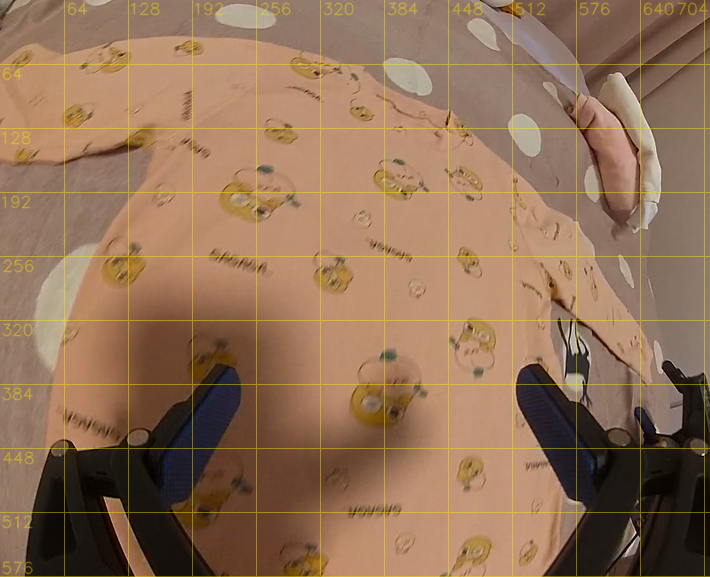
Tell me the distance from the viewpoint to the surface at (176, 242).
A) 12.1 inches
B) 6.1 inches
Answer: B
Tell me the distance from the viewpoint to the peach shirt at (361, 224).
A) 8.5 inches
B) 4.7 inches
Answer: A
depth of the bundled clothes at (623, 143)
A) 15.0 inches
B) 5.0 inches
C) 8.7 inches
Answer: A
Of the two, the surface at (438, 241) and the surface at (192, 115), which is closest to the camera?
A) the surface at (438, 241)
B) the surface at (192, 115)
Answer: B
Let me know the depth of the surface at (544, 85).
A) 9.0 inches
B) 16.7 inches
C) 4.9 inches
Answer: B
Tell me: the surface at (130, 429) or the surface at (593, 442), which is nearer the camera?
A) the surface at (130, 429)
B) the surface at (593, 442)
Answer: B
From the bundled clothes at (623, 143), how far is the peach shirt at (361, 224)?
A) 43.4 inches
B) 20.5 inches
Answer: B
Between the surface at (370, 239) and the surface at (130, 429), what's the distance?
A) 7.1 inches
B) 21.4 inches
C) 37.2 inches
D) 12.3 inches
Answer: A
